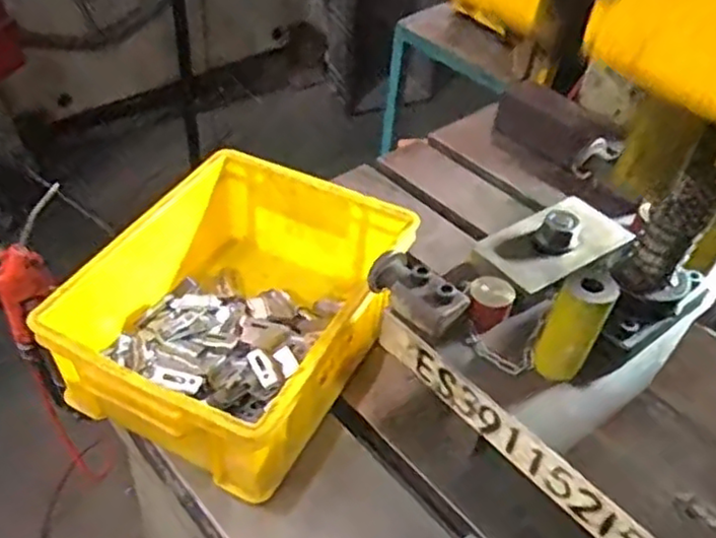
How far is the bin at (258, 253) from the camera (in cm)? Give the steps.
Edges: (297, 170), (150, 441)
Real size ~ 33.2 cm
Size in pixels = sqrt((297 - 150)**2 + (441 - 170)**2) = 308 px
Focal length ~ 680 px
Depth = focal length * real size / size in pixels = 680 * 33.2 / 308 = 73.3 cm
